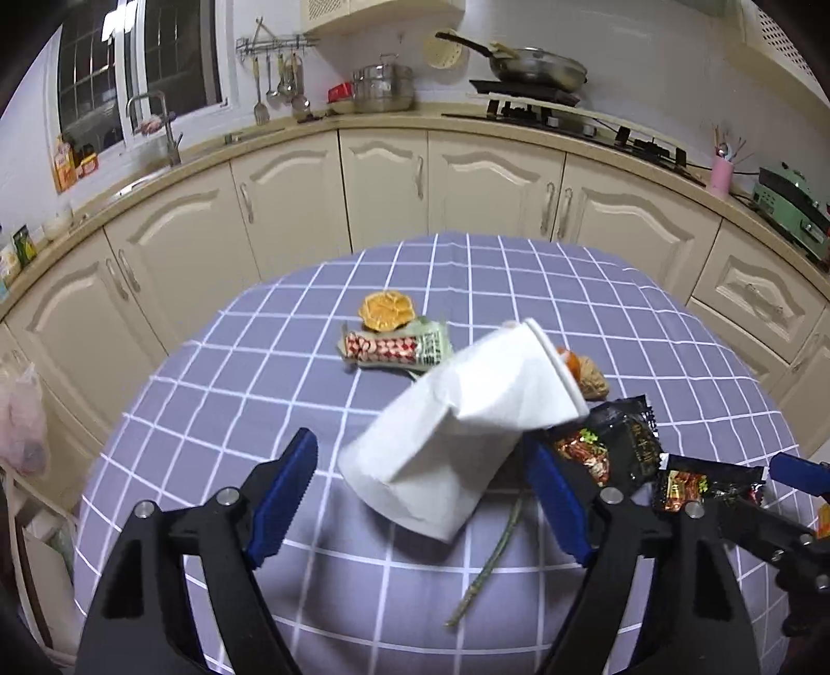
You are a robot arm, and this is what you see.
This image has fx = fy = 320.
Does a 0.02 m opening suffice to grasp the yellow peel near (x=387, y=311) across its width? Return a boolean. false
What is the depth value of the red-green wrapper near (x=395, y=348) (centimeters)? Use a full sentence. The red-green wrapper near (x=395, y=348) sits 18.7 cm from the camera.
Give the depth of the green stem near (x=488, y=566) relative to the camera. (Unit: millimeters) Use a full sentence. The z-distance from the camera to the green stem near (x=488, y=566) is 110 mm.
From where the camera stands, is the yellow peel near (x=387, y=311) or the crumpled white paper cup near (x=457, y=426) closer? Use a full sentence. Depth-wise, of the yellow peel near (x=387, y=311) and the crumpled white paper cup near (x=457, y=426), the nearer is the crumpled white paper cup.
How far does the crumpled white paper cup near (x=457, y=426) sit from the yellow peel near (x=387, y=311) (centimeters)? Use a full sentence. The distance from the yellow peel near (x=387, y=311) to the crumpled white paper cup near (x=457, y=426) is 13.2 cm.
